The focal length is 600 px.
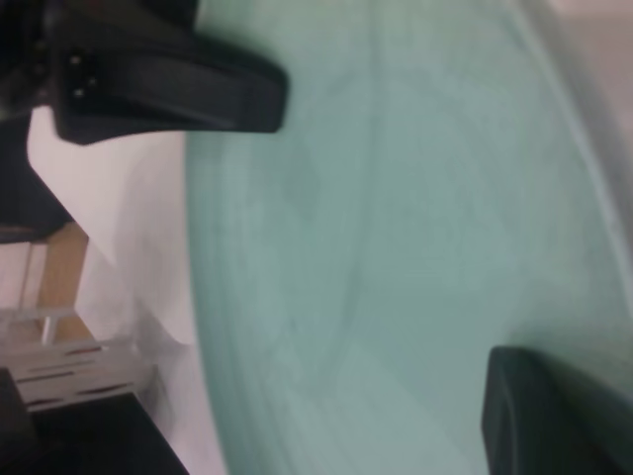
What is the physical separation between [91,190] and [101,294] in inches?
6.32

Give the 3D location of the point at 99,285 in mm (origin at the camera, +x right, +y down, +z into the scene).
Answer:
(-251, 51, 718)

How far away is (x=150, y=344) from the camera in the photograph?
0.626 metres

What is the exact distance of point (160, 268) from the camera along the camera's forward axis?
51.0 cm

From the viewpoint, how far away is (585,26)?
252 millimetres

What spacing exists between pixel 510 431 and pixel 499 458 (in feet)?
0.063

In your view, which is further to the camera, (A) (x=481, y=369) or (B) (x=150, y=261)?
(B) (x=150, y=261)

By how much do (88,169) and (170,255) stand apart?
0.176 metres

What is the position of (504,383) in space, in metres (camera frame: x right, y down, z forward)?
(0.035, 0.025, 0.109)

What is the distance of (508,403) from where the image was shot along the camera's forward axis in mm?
104

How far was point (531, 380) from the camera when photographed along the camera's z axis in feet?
0.353

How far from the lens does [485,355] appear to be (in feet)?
0.451

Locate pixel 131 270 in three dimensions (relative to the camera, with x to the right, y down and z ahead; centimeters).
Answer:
(-16.3, 2.5, 54.6)

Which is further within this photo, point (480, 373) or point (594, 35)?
point (594, 35)

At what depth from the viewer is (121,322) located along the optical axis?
0.676m

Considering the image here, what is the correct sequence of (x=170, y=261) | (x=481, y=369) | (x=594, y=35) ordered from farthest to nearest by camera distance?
(x=170, y=261), (x=594, y=35), (x=481, y=369)

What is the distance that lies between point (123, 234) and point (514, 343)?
0.481 metres

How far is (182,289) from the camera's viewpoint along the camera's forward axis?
48.5 centimetres

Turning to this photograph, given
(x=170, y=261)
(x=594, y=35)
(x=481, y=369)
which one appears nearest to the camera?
(x=481, y=369)

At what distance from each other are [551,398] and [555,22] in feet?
0.675

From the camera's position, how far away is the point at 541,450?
0.088 metres

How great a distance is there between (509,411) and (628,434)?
0.022 metres
